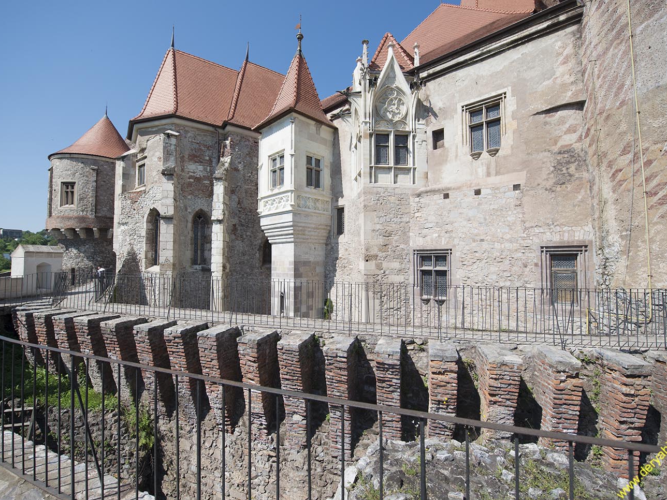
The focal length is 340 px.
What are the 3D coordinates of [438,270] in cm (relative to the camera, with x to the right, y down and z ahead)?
(354, 71, 1169)

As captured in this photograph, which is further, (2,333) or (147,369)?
(2,333)

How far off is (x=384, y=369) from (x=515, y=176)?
7.53 metres

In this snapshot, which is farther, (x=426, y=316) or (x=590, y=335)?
(x=426, y=316)

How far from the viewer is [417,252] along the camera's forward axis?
12.0 m

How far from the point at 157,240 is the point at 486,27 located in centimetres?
1587

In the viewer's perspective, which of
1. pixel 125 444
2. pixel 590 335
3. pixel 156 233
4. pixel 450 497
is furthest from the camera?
pixel 156 233

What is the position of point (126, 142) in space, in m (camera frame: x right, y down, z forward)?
(-14.99, -7.80, 24.36)

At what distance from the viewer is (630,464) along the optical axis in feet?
7.58

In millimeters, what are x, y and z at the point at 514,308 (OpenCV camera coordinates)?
(5433, 1766, 10450)

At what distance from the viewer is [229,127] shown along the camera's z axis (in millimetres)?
15831

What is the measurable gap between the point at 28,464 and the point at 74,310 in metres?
8.01

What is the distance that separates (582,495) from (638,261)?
599 cm

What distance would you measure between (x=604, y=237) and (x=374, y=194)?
21.2 ft

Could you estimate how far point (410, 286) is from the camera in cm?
1182

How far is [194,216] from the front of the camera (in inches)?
614

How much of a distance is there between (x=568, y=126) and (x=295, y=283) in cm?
974

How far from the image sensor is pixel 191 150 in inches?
609

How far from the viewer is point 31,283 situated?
18.6 meters

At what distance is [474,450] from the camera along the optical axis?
198 inches

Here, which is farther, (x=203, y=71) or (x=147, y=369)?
(x=203, y=71)

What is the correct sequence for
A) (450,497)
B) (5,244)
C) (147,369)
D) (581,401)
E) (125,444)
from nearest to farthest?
(147,369), (450,497), (581,401), (125,444), (5,244)

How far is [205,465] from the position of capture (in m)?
8.12
